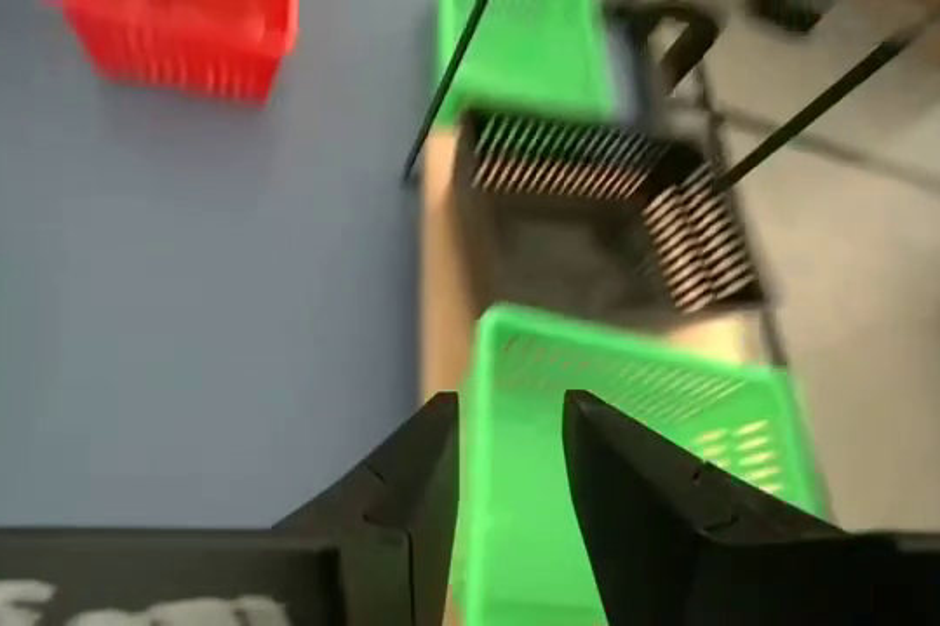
Q: Up or down in the image to point at the red basket seen at <199, 46>?
A: Up.
Q: Please find the distance between the green basket seen at <718, 406> and the gripper's fingertips.
A: Approximately 20.0 cm.
Q: does the gripper's pointing line pass within 4.4 cm of the black basket seen at <604, 235>
Yes or no?
A: No.
